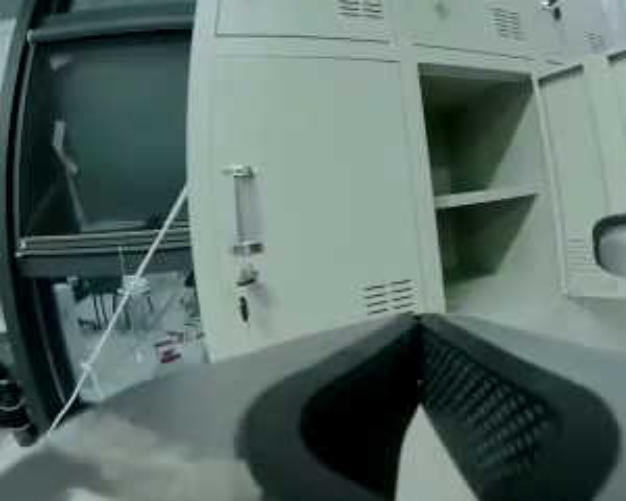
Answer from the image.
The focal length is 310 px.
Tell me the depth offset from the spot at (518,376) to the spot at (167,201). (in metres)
Roughly 1.13 m
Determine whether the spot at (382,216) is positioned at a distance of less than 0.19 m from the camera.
No
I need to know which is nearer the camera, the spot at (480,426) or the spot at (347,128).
The spot at (480,426)
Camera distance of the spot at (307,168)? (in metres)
Roughly 0.39 m
